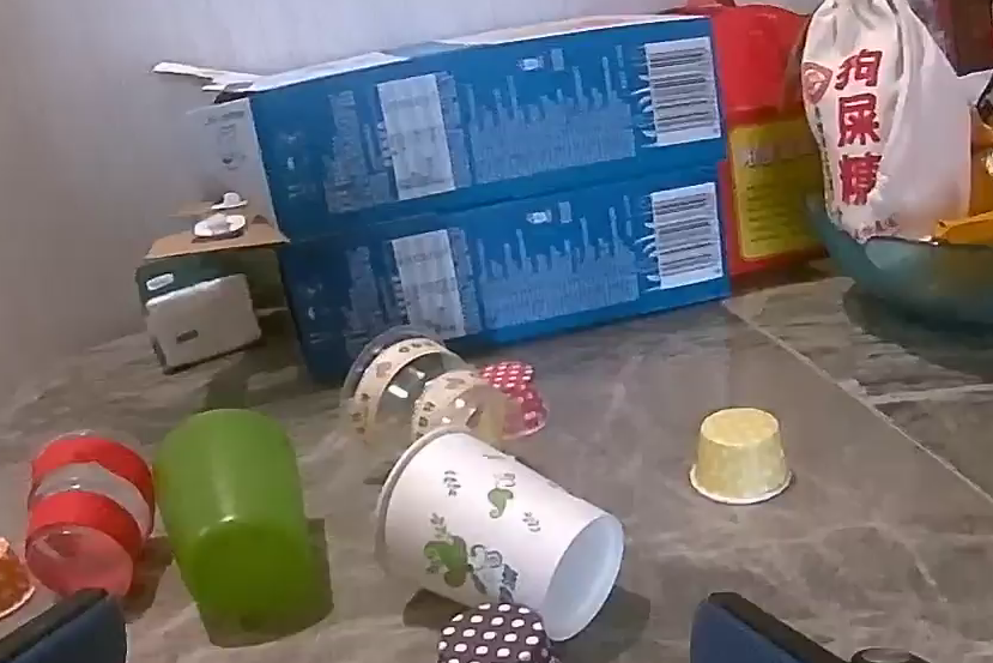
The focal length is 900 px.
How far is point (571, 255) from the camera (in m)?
0.602
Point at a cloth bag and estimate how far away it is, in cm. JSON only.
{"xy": [889, 114], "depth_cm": 45.9}
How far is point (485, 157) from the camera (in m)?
0.570
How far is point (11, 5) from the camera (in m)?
0.725
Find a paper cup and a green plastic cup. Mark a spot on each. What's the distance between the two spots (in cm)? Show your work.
Paper cup: at (470, 525), depth ≈ 33.1 cm
Green plastic cup: at (224, 465), depth ≈ 40.4 cm
Offset in the image plane ≈ 10.8 cm
Depth offset = 40.4 − 33.1 = 7.3 cm
Distance = √(offset in the image plane² + depth offset²) = √(10.8² + 7.3²) = 13.0 cm
